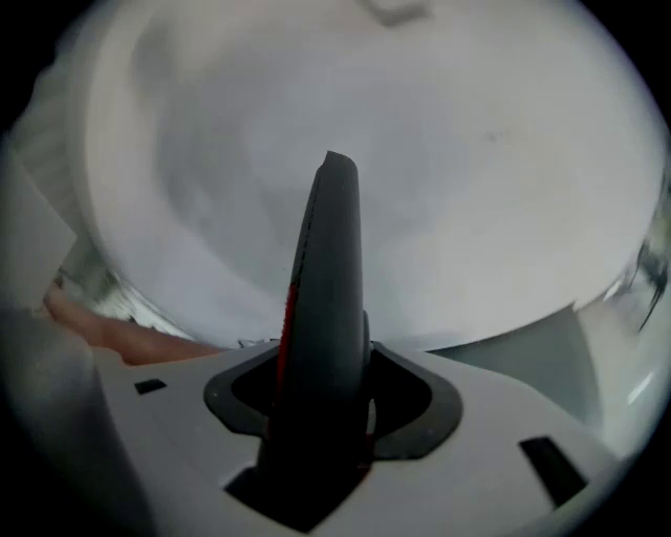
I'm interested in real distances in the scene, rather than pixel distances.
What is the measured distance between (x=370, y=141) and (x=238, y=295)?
70.3cm

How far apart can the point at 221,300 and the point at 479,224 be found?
1.02 meters

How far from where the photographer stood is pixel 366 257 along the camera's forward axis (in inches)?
15.22

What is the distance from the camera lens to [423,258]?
36.1cm

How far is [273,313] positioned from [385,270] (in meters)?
0.53

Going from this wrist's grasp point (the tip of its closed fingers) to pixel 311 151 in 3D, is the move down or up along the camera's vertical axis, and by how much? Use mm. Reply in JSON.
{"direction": "up", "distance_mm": 250}

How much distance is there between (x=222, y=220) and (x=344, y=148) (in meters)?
0.35

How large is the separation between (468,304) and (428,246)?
35.3 centimetres

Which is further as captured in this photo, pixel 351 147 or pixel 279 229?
pixel 279 229

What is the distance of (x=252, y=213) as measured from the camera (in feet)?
1.10

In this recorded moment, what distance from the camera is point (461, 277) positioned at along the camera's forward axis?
385mm

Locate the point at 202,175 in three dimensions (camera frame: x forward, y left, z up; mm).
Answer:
(271, 304, 210)

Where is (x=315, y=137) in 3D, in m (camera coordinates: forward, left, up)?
(0.218, 0.033, 0.212)

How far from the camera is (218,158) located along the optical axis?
0.805ft

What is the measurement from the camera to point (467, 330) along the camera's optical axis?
609mm

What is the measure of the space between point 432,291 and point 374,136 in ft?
1.43

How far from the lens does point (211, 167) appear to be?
0.26 meters

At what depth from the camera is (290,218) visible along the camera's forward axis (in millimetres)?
336

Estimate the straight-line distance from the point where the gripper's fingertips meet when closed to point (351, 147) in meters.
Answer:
0.28

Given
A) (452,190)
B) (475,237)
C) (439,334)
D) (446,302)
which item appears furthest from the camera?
(439,334)

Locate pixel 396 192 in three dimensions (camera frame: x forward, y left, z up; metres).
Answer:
(0.265, -0.113, 0.137)

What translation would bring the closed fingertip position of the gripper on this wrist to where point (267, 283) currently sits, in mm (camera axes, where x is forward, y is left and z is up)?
(419, 227, -6)

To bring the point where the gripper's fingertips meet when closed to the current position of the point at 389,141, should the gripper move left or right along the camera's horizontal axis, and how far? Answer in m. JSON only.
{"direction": "right", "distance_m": 0.094}

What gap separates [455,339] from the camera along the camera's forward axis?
0.68m

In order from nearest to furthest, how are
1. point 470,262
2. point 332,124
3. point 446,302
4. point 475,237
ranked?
1. point 332,124
2. point 475,237
3. point 470,262
4. point 446,302

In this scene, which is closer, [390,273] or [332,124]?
[332,124]

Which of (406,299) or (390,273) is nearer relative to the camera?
(390,273)
